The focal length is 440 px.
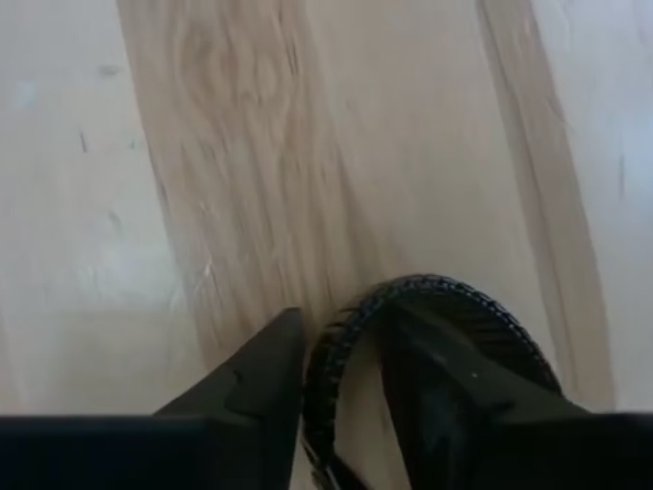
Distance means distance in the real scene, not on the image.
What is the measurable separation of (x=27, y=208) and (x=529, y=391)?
4.49 inches

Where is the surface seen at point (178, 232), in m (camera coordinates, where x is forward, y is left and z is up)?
(0.108, 0.037, 0.003)

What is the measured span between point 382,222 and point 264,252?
0.03 m

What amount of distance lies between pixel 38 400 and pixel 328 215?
85 mm

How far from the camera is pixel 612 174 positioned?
0.400ft

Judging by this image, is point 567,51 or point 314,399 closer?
point 314,399

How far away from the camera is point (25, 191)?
0.10 metres

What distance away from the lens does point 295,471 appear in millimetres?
110

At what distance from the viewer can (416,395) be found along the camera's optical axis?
0.08 meters

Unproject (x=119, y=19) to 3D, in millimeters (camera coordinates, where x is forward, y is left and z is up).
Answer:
(107, 52, 56)

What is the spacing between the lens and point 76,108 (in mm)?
106

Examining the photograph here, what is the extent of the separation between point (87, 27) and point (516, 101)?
0.366 ft

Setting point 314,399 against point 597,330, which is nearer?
point 314,399

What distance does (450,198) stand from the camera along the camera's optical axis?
0.382ft

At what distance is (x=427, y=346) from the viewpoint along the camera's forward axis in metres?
0.08

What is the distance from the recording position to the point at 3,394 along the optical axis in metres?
0.10

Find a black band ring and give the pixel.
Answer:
(494,330)
